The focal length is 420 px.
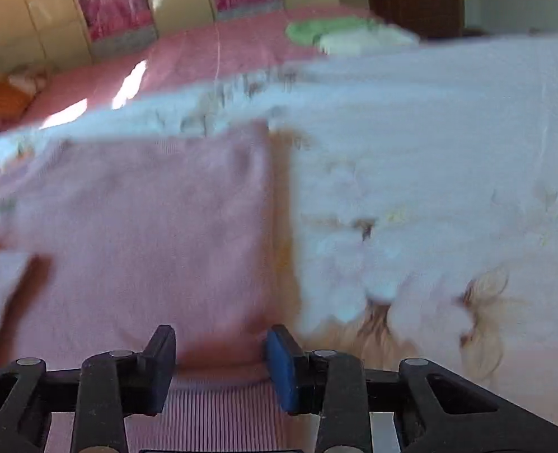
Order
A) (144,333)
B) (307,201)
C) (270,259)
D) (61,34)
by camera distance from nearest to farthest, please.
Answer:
(144,333) < (270,259) < (307,201) < (61,34)

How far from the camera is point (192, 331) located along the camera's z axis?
6.66 inches

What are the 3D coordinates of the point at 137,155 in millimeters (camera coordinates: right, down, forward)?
(-103, -54, 295)

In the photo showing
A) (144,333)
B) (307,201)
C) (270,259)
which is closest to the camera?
(144,333)

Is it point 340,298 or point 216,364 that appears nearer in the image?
point 216,364

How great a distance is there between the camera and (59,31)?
2.01m

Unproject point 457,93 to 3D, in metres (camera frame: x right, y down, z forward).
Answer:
(0.150, -0.109, 0.312)

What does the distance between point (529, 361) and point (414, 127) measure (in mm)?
184

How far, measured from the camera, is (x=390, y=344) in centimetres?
15.8

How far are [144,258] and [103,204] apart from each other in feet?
0.23

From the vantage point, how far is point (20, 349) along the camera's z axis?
17.0 centimetres

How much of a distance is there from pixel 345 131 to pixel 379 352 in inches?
6.79

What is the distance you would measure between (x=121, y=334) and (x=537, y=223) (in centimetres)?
21.5

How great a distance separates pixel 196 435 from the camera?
0.13 metres

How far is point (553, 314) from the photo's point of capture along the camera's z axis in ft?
0.50

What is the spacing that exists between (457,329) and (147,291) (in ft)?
0.46

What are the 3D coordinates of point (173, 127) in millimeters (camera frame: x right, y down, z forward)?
(-85, -82, 331)

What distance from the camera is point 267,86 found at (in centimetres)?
35.9

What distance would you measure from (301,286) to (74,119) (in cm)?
32.0

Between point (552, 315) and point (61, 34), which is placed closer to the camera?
point (552, 315)

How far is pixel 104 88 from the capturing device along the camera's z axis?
1443 mm

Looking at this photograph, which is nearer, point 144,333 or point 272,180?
point 144,333

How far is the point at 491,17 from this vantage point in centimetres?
258.5
